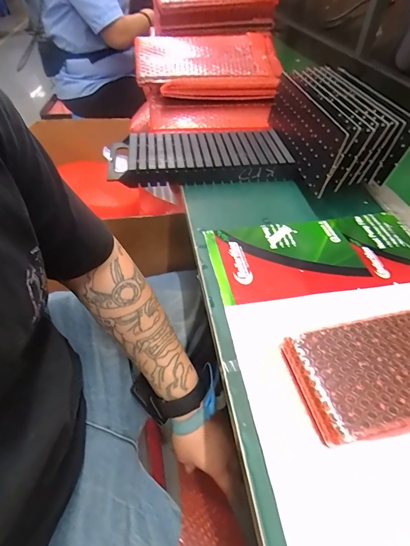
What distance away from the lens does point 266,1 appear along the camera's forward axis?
793 millimetres

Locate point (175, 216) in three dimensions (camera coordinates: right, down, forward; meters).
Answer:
(-0.071, -0.136, 0.796)

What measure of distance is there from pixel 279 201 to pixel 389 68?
93.1 centimetres

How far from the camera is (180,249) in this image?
82.0 centimetres

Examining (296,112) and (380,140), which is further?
(296,112)

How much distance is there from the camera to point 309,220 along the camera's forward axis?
1.578 feet

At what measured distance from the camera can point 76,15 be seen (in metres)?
1.19

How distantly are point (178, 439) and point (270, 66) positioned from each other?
2.444 ft

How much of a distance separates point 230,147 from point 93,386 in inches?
17.36

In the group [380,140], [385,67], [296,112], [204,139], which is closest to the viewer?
[380,140]

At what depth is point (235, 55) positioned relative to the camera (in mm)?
719

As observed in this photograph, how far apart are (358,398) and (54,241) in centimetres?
31.6

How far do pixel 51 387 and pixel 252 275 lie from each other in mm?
243

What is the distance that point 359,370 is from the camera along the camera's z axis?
28.5cm

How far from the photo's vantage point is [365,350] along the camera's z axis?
0.989 feet

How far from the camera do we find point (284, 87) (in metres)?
0.60

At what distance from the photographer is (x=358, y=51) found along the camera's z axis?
136.2 cm

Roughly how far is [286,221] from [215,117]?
0.34 meters

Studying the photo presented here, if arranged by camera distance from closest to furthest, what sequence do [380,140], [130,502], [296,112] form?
[130,502]
[380,140]
[296,112]

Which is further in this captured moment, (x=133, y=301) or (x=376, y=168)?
(x=376, y=168)

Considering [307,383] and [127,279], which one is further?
[127,279]

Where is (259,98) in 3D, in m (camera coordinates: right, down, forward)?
(0.117, -0.373, 0.703)

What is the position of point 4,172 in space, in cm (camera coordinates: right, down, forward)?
(-14.4, -7.2, 23.5)
